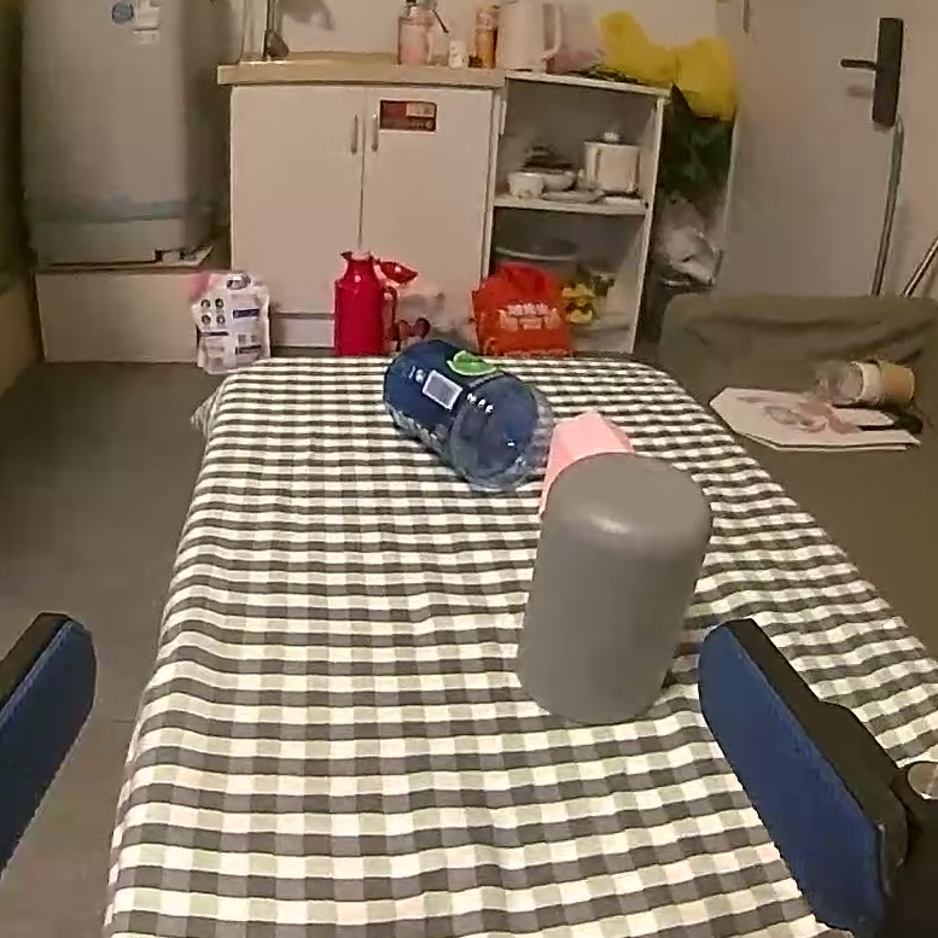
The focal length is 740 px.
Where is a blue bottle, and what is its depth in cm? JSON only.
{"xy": [478, 417], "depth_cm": 45.5}
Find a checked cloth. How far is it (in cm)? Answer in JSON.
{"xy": [405, 907], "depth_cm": 21.4}
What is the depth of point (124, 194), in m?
1.812
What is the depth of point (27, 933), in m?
0.567
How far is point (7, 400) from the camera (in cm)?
173.5
